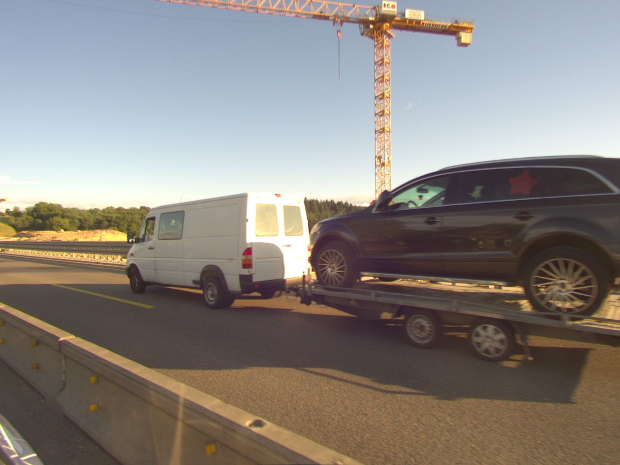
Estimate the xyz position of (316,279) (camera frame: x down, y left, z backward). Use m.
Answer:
(0.78, -0.11, -6.64)

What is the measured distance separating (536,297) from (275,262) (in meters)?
3.89

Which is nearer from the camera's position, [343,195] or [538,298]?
[538,298]

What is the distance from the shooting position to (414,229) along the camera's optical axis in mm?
5014

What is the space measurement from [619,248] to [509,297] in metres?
1.58

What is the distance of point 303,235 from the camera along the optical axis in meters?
6.45

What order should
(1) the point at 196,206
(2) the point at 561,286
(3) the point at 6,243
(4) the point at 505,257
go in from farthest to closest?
(3) the point at 6,243, (1) the point at 196,206, (4) the point at 505,257, (2) the point at 561,286

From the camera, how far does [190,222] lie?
8405 millimetres

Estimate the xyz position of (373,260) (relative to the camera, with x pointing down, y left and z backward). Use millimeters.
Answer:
(420, -970, -5910)

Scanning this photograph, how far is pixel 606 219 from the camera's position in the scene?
3772 mm

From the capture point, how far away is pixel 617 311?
13.9 feet

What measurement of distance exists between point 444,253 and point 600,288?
172 cm

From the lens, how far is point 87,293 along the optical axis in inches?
400

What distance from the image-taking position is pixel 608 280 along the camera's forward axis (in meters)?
3.79

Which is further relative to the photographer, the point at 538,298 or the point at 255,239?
the point at 255,239

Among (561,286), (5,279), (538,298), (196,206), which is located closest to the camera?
(561,286)

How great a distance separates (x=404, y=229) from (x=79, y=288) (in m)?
10.3

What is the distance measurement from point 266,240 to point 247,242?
0.53m

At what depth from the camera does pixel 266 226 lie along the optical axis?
22.5 feet

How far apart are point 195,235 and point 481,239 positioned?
6.01 meters

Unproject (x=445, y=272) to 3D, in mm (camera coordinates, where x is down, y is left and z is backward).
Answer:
(501, -1733, -4981)

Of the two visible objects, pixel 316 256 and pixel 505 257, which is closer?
pixel 505 257

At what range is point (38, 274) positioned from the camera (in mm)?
15939
